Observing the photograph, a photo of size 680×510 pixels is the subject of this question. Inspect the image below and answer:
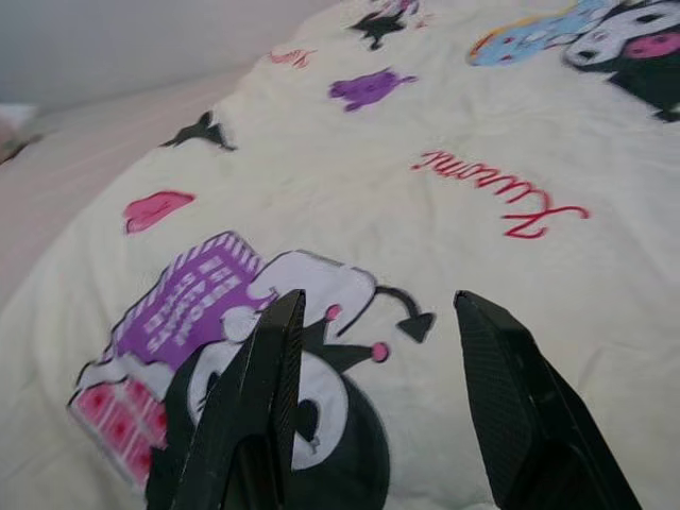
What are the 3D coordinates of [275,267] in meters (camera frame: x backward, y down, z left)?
(-0.299, 0.011, 0.044)

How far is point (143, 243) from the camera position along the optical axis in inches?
14.24

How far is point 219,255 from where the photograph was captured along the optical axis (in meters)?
0.318

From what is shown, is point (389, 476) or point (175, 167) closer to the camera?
point (389, 476)

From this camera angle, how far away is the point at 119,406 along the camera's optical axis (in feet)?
0.977

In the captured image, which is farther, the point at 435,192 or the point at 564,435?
the point at 435,192

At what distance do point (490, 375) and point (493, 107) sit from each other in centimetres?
36.1

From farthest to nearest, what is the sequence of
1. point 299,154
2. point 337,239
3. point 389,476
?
1. point 299,154
2. point 337,239
3. point 389,476

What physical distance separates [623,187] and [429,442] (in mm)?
188

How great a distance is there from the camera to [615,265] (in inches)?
8.83

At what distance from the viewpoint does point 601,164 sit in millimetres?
280

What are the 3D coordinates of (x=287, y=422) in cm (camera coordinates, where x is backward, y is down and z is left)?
(-8.0, 3.2, 1.0)

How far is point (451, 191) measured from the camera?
312 mm

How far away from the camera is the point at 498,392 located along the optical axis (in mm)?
82

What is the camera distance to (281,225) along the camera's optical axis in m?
0.335

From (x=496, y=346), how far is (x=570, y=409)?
17 millimetres

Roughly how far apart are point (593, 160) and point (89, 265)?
39.8 centimetres

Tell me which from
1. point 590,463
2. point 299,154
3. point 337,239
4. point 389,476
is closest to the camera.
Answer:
point 590,463

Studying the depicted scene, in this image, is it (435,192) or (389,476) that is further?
(435,192)

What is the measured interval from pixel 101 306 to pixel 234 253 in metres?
0.113

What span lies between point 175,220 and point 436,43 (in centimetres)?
42.5

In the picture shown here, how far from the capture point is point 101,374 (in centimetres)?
30.8

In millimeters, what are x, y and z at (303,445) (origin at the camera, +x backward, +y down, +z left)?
(-234, 105, 20)
